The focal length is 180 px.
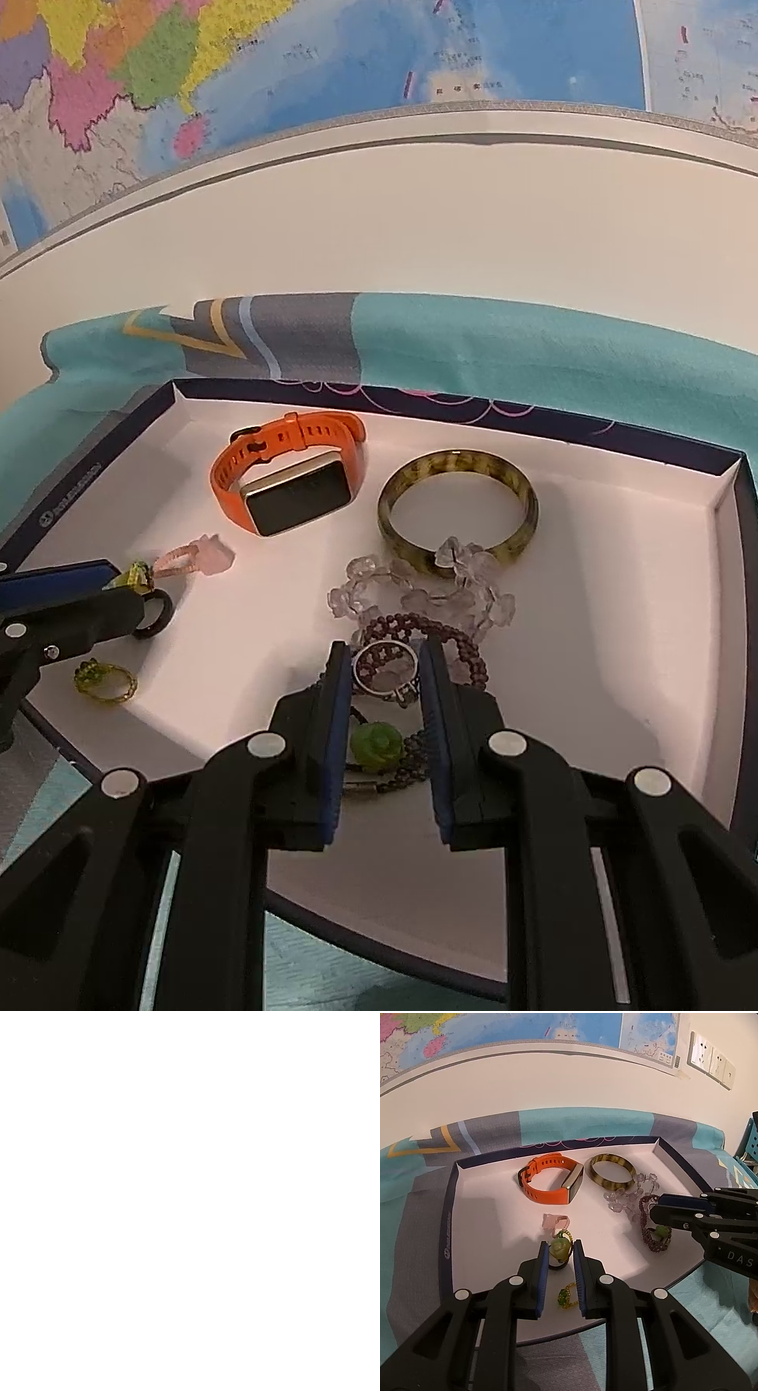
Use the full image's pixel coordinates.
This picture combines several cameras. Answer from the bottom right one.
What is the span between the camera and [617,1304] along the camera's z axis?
0.207ft

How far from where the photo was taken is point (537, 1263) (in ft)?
0.31

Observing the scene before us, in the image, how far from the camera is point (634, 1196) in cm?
19.0

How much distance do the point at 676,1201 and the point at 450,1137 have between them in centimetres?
30.1

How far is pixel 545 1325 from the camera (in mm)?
105

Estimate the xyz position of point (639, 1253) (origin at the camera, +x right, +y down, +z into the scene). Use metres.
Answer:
(0.066, 0.047, 0.152)

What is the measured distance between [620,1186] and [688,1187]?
0.12 m

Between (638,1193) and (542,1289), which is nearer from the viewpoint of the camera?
(542,1289)

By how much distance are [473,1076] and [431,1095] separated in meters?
0.07

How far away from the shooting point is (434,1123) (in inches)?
7.82

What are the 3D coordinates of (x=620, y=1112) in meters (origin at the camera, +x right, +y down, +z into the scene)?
(0.093, -0.159, 0.281)

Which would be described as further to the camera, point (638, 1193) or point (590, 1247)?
point (638, 1193)

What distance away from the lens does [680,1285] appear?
131mm

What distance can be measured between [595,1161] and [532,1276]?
0.18 m

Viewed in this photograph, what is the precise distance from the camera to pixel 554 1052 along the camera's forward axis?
0.618 feet

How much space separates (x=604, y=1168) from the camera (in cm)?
22.6

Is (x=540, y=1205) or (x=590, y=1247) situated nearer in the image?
(x=590, y=1247)
